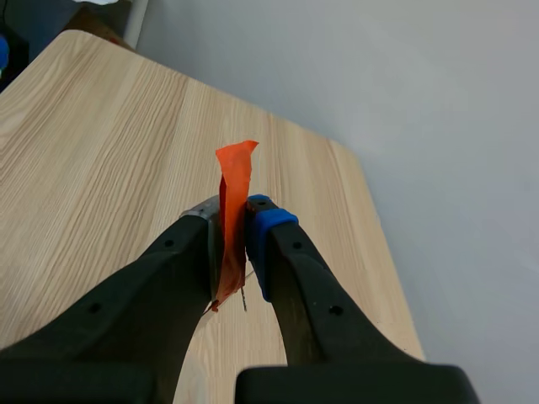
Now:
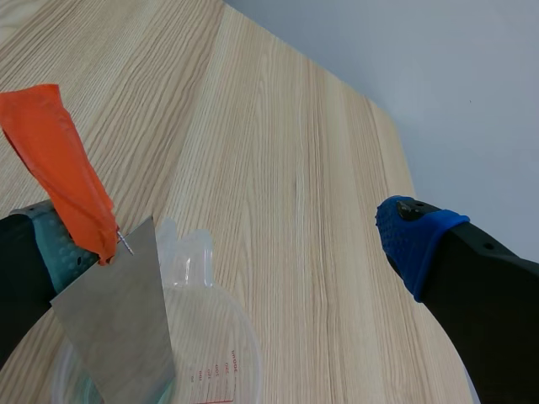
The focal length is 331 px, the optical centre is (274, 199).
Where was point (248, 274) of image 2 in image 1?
[216, 320]
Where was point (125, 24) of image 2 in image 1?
[98, 115]
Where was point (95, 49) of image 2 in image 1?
[73, 142]
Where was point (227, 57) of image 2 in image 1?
[191, 127]
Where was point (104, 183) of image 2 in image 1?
[86, 258]
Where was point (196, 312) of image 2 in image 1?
hidden
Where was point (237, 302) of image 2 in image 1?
[208, 346]
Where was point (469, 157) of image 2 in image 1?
[428, 181]
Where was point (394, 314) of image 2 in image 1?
hidden
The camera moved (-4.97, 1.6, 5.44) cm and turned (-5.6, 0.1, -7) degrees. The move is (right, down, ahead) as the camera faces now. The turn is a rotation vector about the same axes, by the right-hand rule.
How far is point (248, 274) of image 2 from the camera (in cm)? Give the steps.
Same point in image 1: (216, 320)
Lens distortion: small
Corrected for the turn = (216, 320) rotated by (5.6, -0.1, 7) degrees = (205, 277)
Shift in x = 205 − 248 = -43 px
Pixels from centre = 205 − 274 = -69 px
Depth = (focal length × move right − pixels from centre × move ahead) / shift = (331 × (-4.97) − (-69) × 5.44) / (-43) = (-1645.07 − (-375.36)) / (-43) = -1269.71 / (-43) = 29.5 cm
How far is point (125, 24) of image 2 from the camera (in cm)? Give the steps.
Same point in image 1: (98, 115)
Lens distortion: small
Corrected for the turn = (98, 115) rotated by (5.6, -0.1, 7) degrees = (105, 58)
Shift in y = 58 − 24 = 34 px
Pixels from centre = 58 − 199 = -141 px
Depth = (focal length × move down − pixels from centre × move ahead) / shift = (331 × 1.6 − (-141) × 5.44) / 34 = (529.6 − (-767.04)) / 34 = 1296.64 / 34 = 38.1 cm
